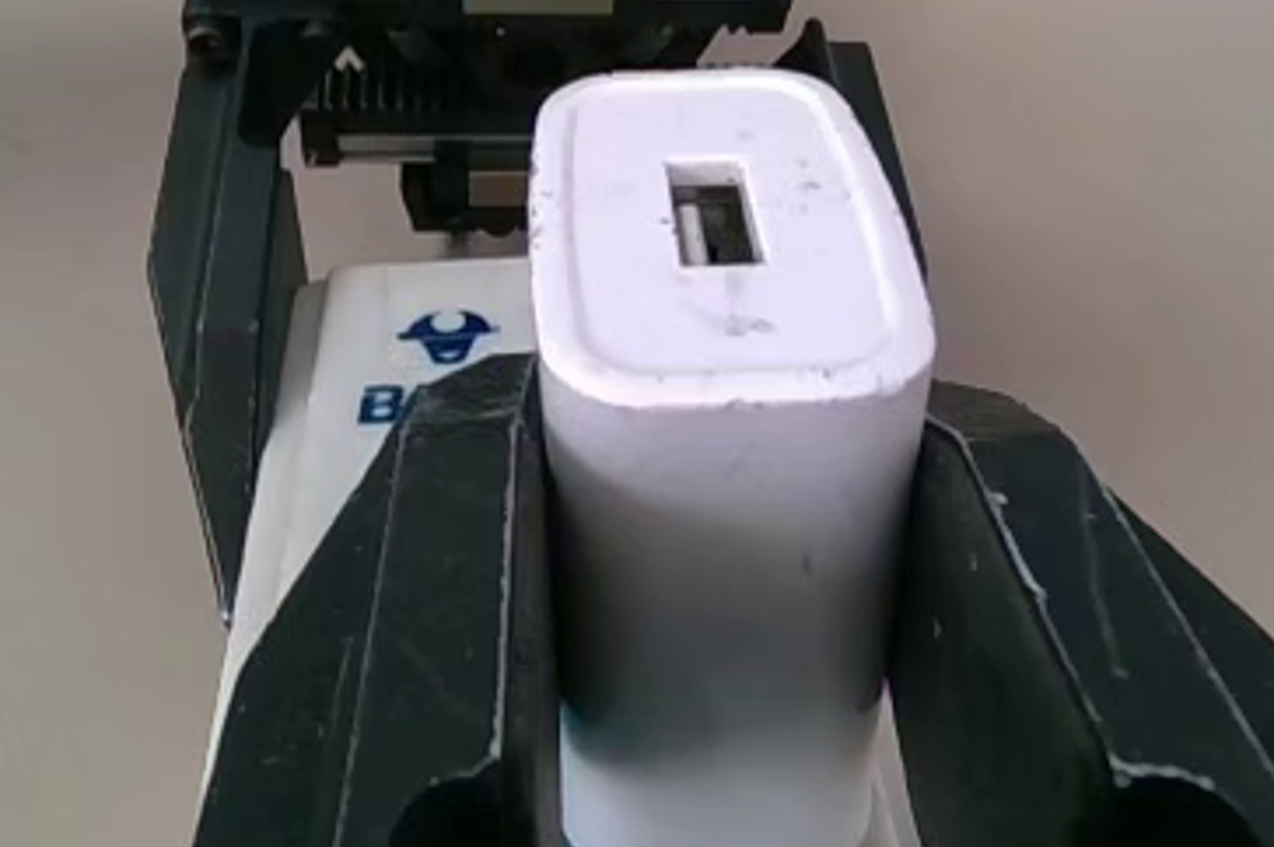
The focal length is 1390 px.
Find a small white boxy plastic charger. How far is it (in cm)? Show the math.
Pixel: (729, 488)
Edges: (555, 487), (911, 466)
Size in pixels = sqrt((911 - 555)**2 + (487 - 466)**2) = 357 px
Real size ~ 2.1 cm
Distance = focal length * real size / size in pixels = 1390 * 2.1 / 357 = 8.2 cm
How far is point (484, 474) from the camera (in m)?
0.079
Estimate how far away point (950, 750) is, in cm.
7.6
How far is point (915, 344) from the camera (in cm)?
8.0
